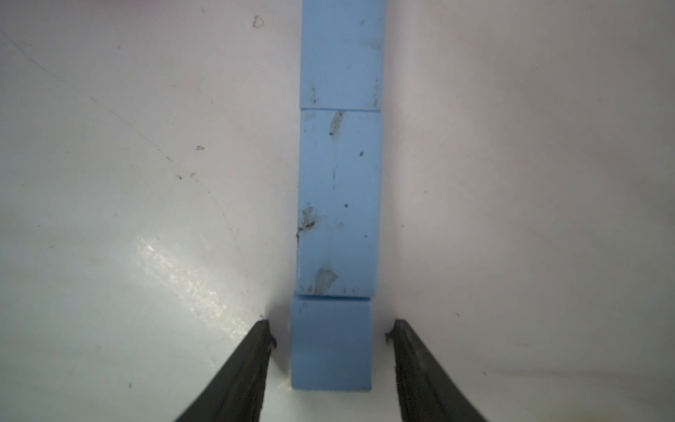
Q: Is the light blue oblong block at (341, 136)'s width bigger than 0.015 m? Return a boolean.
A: true
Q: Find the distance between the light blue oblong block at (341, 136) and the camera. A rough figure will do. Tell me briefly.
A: Around 0.08 m.
